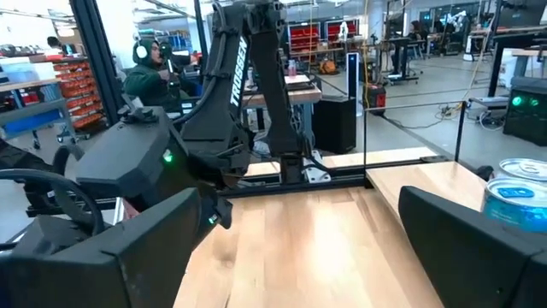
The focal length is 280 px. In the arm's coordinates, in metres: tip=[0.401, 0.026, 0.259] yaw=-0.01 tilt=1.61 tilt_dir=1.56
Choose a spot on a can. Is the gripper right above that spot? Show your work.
Can: at (515, 196)
Going straight down, the gripper lands: below the image
Error right in the image ~ 0.197 m
Error up in the image ~ 0.125 m
Image right, in the arm's axes = (cos(yaw), sin(yaw)) = (cos(-0.01), sin(-0.01)) = (1.000, -0.010)
Image up, in the arm's axes = (-sin(yaw), cos(yaw)) = (0.010, 1.000)
Move = error right * image right + error up * image up = 0.197 * (1.000, -0.010) + 0.125 * (0.010, 1.000) = (0.198, 0.123) m
Target = tip + move = (0.401, 0.026) + (0.198, 0.123) = (0.599, 0.149) m
Length of the move = sqrt(0.198**2 + 0.123**2) = 0.233 m
Lined up (within 0.02 m)? 0.233 >= 0.02, so no
